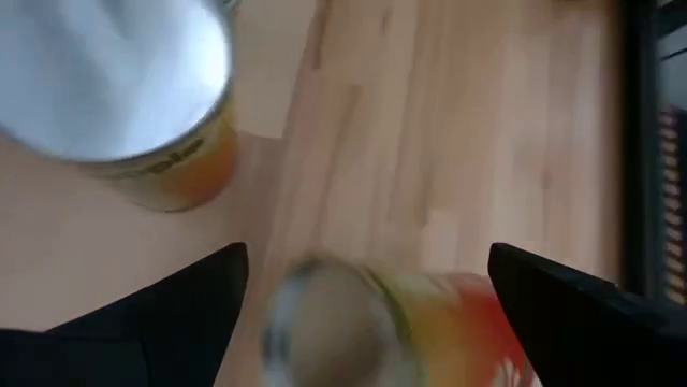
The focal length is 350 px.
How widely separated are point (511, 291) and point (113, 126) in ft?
0.38

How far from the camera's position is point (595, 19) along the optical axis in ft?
0.94

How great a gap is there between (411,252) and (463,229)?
0.129 feet

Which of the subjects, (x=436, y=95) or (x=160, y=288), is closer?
(x=160, y=288)

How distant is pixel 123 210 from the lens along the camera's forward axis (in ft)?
0.57

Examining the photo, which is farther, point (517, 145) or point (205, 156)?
point (517, 145)

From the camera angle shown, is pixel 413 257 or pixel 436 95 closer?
pixel 413 257

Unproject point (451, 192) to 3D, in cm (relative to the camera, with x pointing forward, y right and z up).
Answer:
(22.5, 7.2, 0.3)

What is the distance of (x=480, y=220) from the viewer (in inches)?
8.93

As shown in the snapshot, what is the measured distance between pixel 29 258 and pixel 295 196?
129 millimetres

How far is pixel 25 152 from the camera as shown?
168 millimetres

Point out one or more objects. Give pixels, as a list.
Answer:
- small red-and-orange can (375, 321)

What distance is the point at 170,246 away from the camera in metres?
0.18

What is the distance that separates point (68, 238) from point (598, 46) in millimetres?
389

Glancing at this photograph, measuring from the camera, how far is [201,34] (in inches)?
4.01

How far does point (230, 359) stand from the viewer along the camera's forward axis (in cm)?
17.6

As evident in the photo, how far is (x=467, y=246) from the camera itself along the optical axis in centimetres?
22.1

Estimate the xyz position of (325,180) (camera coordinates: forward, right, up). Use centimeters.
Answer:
(20.5, -0.9, 1.0)
